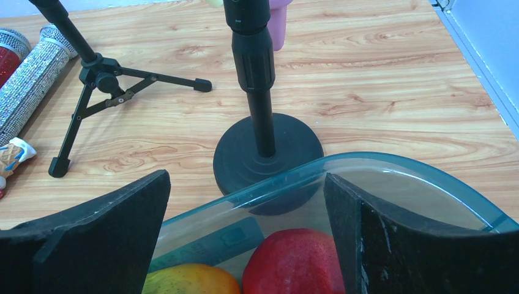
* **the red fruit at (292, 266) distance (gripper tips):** 0.056 meters
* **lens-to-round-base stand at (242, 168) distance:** 0.248 meters
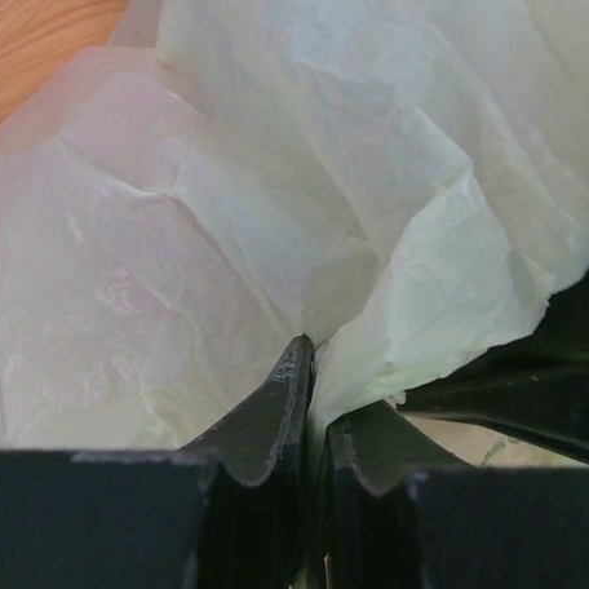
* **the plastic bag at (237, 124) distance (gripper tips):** 0.091 meters
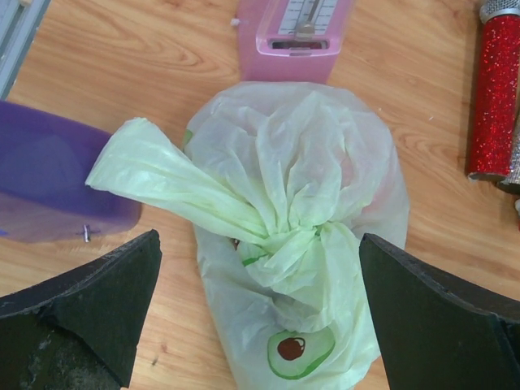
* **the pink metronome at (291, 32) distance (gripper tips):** 0.223 meters
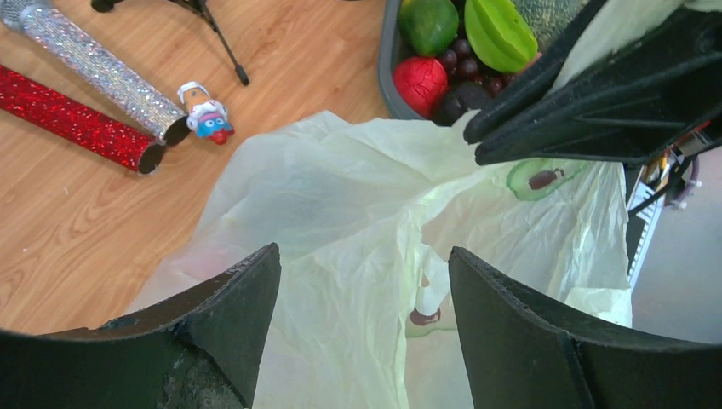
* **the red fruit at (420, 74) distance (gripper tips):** 0.298 meters
